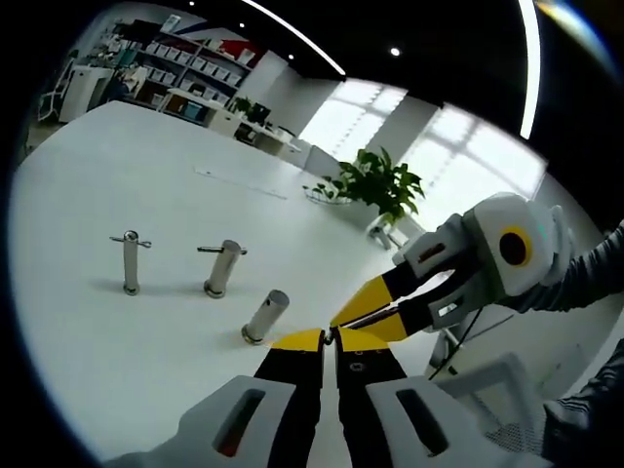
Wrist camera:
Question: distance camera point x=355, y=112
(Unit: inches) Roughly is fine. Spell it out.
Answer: One hundred thirty-two inches

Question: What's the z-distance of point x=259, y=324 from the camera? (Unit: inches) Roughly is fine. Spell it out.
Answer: Seven inches

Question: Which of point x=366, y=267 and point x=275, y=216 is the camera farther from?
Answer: Point x=366, y=267

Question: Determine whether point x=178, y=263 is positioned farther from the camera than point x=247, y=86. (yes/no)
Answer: No

